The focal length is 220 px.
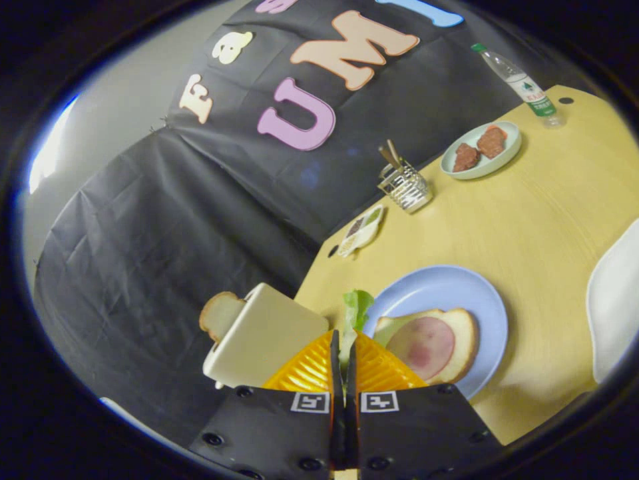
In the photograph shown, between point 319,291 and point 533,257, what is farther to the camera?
point 319,291

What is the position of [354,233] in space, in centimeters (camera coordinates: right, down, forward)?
(10.5, -2.2, 65.4)

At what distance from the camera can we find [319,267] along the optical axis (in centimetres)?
76.9

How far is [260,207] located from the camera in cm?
108.4

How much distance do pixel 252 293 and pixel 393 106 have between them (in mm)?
752

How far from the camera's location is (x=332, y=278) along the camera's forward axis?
0.585 metres

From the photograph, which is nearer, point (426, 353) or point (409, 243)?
point (426, 353)

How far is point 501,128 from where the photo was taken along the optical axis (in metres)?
0.290

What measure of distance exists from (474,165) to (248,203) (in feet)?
3.234

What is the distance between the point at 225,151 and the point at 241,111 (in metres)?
0.280

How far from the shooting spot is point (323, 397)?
0.063m

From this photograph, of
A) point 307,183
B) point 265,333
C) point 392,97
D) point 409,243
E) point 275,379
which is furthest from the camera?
point 307,183

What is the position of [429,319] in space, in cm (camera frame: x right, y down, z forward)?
(11.2, 9.5, 19.1)

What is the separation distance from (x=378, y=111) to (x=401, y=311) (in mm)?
723

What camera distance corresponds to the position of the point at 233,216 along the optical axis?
1010 millimetres

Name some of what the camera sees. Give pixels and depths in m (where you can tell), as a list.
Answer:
- table [550, 221]
- blue plate [448, 293]: 0.206 m
- wall cloth [136, 253]

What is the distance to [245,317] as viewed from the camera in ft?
1.021

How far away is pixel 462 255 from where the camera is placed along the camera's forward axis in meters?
0.246
